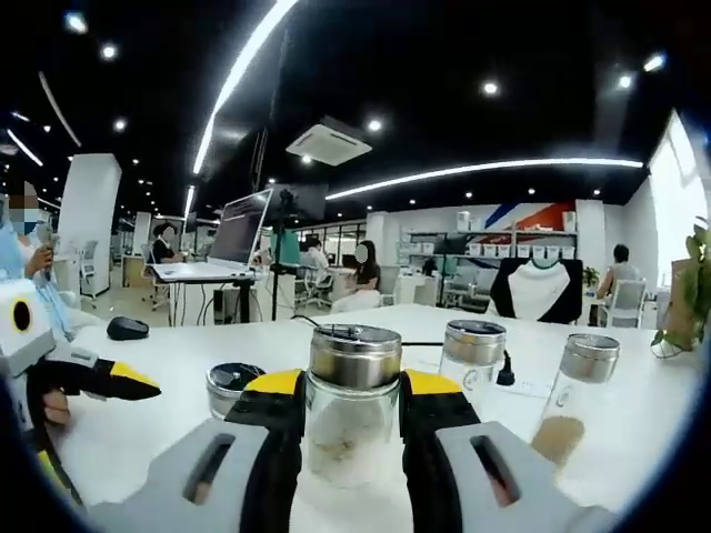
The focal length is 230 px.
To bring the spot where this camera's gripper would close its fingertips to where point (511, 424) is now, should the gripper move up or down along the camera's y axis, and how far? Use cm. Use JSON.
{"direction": "down", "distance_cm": 11.9}

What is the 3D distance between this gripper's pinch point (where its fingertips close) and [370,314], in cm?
64.6

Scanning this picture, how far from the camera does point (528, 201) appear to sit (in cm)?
378.8

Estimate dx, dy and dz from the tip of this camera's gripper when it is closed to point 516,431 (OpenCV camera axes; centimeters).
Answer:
(15.9, 11.9, 2.7)

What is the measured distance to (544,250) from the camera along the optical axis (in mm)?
3292

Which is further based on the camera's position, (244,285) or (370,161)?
(370,161)

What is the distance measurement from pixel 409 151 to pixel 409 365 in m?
3.862

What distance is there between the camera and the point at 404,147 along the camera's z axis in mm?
3372

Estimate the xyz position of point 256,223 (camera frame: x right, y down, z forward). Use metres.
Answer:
(-0.265, -0.115, 0.592)

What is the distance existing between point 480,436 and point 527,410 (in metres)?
0.254

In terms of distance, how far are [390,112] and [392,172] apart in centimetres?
184.3

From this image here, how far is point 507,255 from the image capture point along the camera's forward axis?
3885 mm

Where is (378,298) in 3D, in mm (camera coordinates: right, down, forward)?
(258, 337, 2442)

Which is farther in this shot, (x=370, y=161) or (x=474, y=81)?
(x=370, y=161)

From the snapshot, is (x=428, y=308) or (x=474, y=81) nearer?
(x=428, y=308)

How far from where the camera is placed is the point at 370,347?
0.302 feet

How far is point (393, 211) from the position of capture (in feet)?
19.091

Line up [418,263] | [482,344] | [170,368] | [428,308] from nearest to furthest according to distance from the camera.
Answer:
1. [482,344]
2. [170,368]
3. [428,308]
4. [418,263]

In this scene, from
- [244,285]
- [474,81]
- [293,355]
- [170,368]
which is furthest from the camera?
[474,81]

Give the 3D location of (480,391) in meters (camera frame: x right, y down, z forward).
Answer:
(0.098, 0.098, 0.144)

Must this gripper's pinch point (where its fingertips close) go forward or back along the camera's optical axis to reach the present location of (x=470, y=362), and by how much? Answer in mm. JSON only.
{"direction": "forward", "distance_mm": 21}

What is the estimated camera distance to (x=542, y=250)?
3.334 meters

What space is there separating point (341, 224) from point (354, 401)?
594.4cm

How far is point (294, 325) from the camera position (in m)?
0.558

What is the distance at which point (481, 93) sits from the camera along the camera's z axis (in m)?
1.806

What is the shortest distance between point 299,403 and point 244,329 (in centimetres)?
46.3

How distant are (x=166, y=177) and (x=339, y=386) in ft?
20.193
